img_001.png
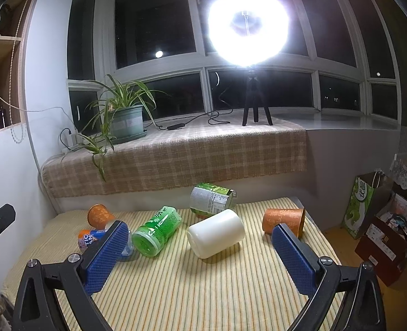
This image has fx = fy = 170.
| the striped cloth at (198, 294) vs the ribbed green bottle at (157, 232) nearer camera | The striped cloth. |
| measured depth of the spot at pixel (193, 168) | 46.0 cm. |
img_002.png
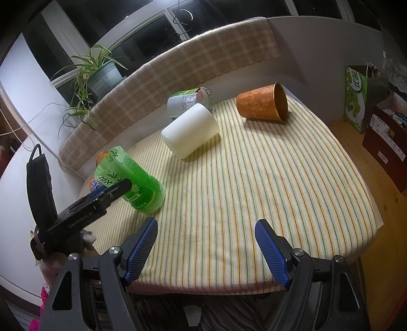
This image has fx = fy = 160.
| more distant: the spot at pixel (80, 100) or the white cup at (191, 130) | The spot at pixel (80, 100). |
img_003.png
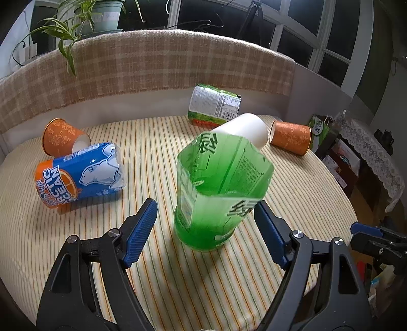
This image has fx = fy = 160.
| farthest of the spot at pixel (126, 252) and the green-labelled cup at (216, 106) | The green-labelled cup at (216, 106). |
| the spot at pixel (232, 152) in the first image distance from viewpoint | 44.8 cm. |
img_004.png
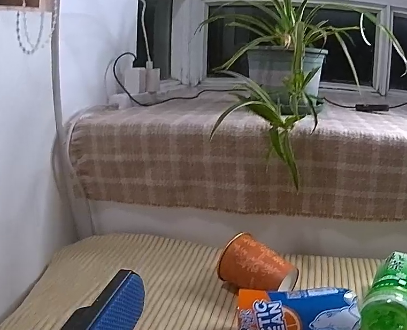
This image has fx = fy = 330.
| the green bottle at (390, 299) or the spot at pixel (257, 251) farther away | The spot at pixel (257, 251). |
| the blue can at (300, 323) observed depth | 27.6 cm. |
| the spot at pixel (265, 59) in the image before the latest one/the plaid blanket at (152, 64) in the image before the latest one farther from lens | The spot at pixel (265, 59) in the image before the latest one. |
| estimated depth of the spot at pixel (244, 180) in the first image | 48.2 cm. |
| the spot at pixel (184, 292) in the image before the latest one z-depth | 11.9 cm. |
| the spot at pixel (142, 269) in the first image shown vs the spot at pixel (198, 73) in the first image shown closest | The spot at pixel (142, 269) in the first image shown. |
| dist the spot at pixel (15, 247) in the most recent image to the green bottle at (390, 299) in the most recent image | 50.5 cm. |
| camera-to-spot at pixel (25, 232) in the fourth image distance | 46.2 cm. |
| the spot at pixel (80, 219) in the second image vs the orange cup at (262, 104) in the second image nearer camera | The spot at pixel (80, 219) in the second image. |
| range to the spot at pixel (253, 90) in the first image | 49.4 cm. |
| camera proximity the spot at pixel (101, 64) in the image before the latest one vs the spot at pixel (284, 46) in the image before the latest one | The spot at pixel (101, 64) in the image before the latest one. |
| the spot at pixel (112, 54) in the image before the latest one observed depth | 20.7 cm. |
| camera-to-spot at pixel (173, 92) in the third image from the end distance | 38.5 cm. |
